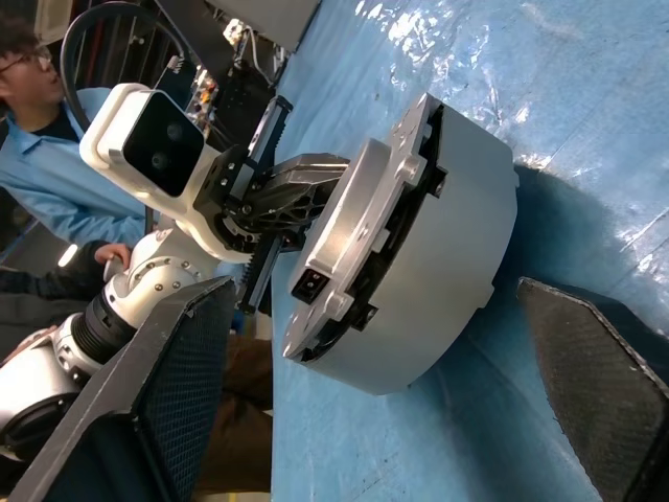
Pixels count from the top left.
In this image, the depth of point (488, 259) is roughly 9.5 centimeters.
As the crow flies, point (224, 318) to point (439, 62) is 17.5 centimeters.
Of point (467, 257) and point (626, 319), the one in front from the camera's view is point (626, 319).
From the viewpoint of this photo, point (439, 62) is 20.3 centimeters away.
